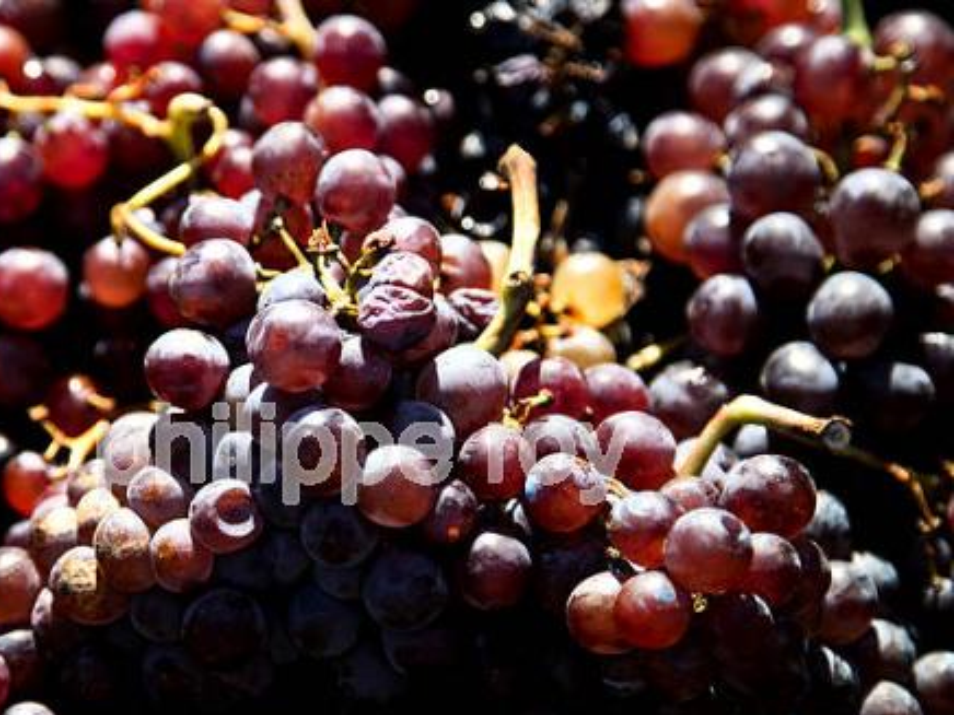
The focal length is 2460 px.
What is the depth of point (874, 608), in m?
0.387
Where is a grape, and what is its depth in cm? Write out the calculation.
Location: (871, 217)
Edge pixels: (852, 265), (891, 171)
Size in pixels = √((891 − 852)² + (265 − 171)²) = 102 px
Actual size ≈ 1.7 cm
Distance from the camera = focal length × actual size / size in pixels = 2460 × 1.7 / 102 = 41.0 cm
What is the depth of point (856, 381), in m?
0.399
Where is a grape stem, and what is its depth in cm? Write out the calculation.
Location: (519, 252)
Edge pixels: (502, 353), (528, 154)
Size in pixels = √((528 − 502)² + (353 − 154)²) = 201 px
Actual size ≈ 3.1 cm
Distance from the camera = focal length × actual size / size in pixels = 2460 × 3.1 / 201 = 37.9 cm
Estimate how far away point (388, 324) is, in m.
0.361
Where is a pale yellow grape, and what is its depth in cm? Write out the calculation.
Location: (589, 289)
Edge pixels: (563, 261), (620, 318)
Size in pixels = √((620 − 563)² + (318 − 261)²) = 81 px
Actual size ≈ 1.4 cm
Distance from the camera = focal length × actual size / size in pixels = 2460 × 1.4 / 81 = 42.5 cm
